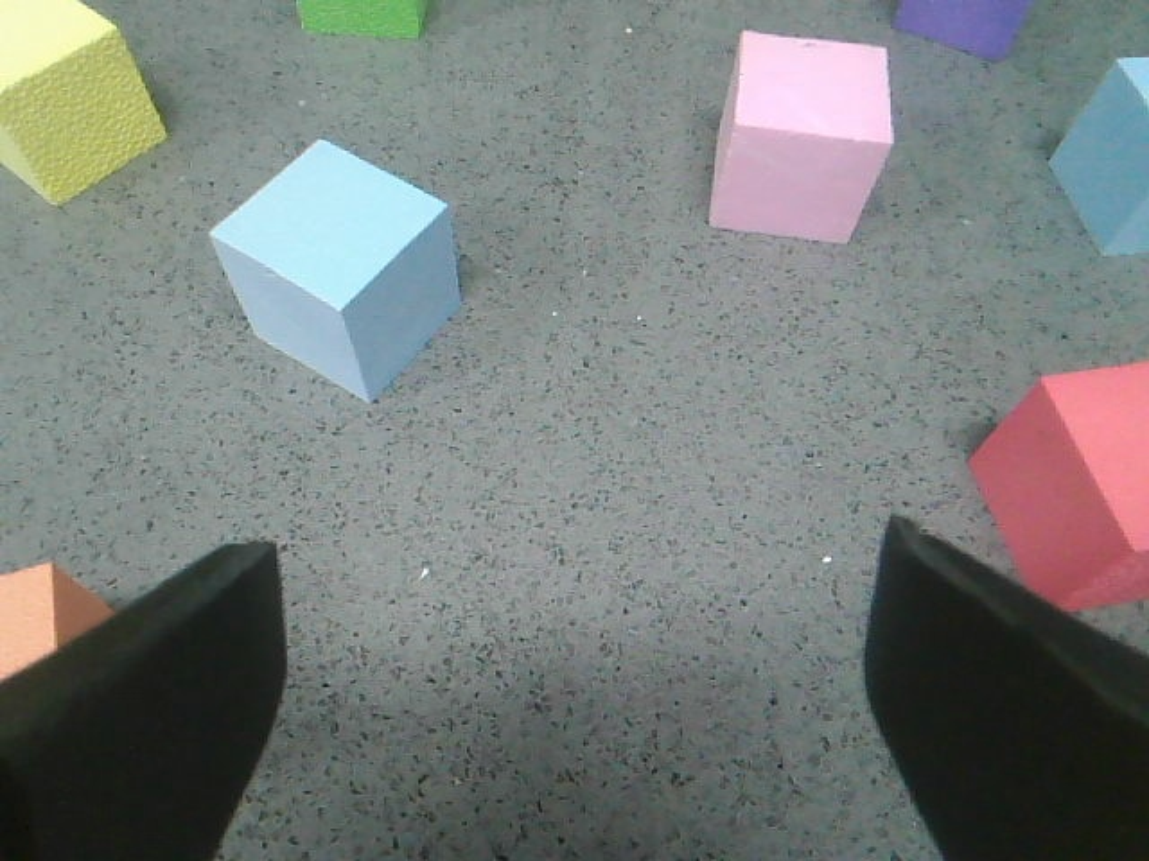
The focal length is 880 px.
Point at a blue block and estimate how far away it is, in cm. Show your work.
Position in the image: (1108, 130)
Edge pixels: (1098, 83), (1098, 248)
Size in the image = 248 - 83 = 165 px
Physical size ≈ 7.2 cm
Distance from the camera = focal length × physical size / size in the image = 880 × 7.2 / 165 = 38.4 cm
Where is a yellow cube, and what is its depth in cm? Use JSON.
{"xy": [61, 99], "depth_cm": 36.4}
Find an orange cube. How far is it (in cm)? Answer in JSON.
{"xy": [47, 608], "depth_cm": 23.5}
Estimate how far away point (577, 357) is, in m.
0.36
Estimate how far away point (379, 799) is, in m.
0.27
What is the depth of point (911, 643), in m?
0.09
